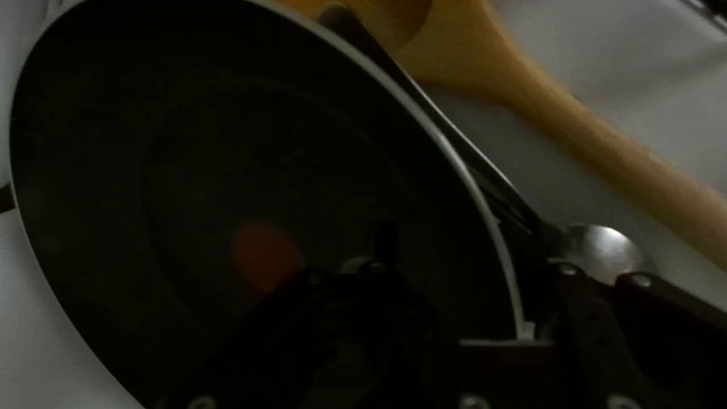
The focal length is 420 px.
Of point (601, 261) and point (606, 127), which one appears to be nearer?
point (606, 127)

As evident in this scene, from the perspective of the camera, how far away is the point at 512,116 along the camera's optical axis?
0.577 feet

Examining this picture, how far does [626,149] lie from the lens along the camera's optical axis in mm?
159

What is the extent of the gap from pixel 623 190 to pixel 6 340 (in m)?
0.442

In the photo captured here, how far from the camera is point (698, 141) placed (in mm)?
156

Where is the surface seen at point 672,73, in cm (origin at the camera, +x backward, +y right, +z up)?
(-15.2, 11.1, 4.8)

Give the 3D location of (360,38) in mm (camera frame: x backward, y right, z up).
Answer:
(-181, -3, 73)

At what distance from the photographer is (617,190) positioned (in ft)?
0.561

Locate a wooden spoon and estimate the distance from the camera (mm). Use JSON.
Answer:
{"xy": [568, 119], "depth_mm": 163}

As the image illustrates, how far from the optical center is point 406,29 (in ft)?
0.575

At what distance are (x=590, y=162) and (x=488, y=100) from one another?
1.88 inches

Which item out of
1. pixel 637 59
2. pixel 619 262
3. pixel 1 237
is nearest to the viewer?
pixel 637 59

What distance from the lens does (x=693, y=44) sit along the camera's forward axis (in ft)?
0.483

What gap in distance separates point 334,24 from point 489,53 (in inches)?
2.70

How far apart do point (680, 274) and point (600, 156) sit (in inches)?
2.53

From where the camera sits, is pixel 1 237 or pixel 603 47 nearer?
pixel 603 47

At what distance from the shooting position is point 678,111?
155 mm

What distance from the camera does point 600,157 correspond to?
0.164 metres
